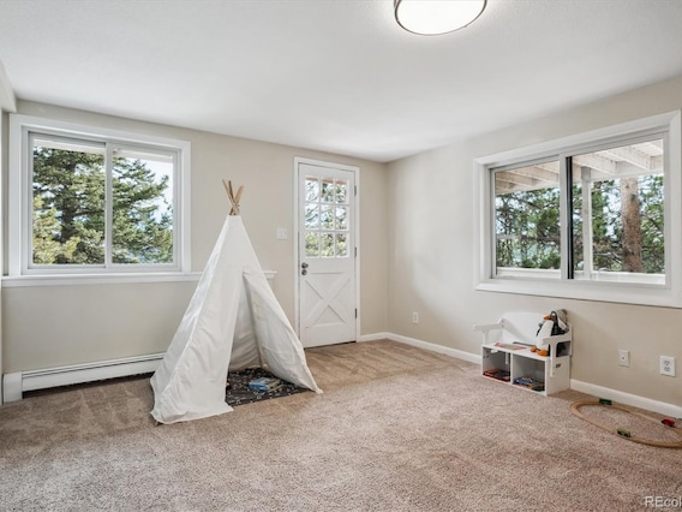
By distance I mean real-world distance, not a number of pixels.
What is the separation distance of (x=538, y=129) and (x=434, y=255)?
1590 mm

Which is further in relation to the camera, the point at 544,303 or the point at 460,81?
the point at 544,303

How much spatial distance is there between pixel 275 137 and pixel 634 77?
2.90m

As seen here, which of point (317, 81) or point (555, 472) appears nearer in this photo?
point (555, 472)

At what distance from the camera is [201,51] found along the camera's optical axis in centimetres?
238

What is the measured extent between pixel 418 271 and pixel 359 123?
6.06 feet

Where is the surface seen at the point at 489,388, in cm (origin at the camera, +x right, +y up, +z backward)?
(113, -101, -324)

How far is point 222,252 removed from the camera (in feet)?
10.3

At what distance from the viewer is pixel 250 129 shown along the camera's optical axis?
12.7 feet

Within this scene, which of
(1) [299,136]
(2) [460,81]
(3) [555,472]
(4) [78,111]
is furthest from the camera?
(1) [299,136]

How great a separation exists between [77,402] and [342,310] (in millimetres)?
2712

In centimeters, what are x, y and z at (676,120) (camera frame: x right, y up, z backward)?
(214, 86, -271)

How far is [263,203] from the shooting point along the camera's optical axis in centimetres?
432

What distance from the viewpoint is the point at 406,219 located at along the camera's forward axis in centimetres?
493

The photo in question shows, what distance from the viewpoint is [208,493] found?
1.82 m

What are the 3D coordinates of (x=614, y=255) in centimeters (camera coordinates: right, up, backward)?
(204, 0, -317)

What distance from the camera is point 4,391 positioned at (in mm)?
2946

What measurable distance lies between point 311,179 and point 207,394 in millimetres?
2687

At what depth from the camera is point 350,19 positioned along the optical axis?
2076mm

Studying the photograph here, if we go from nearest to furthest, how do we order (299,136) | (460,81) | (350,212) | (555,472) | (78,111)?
(555,472) → (460,81) → (78,111) → (299,136) → (350,212)

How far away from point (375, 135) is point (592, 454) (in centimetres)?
301

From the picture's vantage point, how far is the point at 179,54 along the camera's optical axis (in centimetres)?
243

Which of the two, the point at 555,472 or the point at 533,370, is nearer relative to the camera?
the point at 555,472
